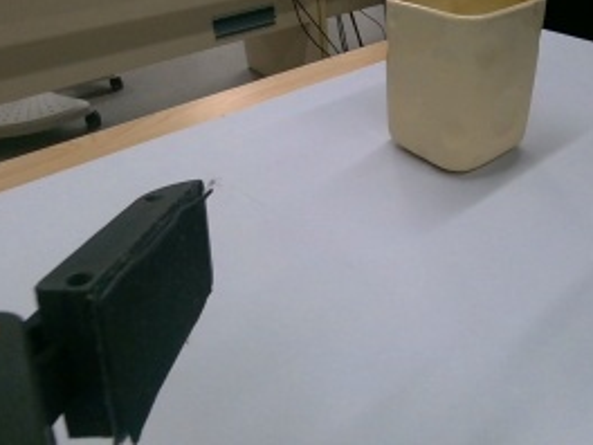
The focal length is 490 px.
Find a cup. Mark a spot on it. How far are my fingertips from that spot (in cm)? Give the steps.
Where the fingertips would meet: at (401, 207), depth ≈ 11.4 cm
Cup: at (463, 73), depth ≈ 28.8 cm
Forward = object depth - fingertip depth = 28.8 - 11.4 = 17.4 cm
Right of the fingertips ≈ 5.1 cm
Down from the fingertips ≈ -6.8 cm
Distance = √(forward² + right² + down²) = √(17.4² + 5.1² + (-6.8)²) = 19.4 cm
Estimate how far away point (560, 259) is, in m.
0.264
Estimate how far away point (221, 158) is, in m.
0.367
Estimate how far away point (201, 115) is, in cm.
47.7
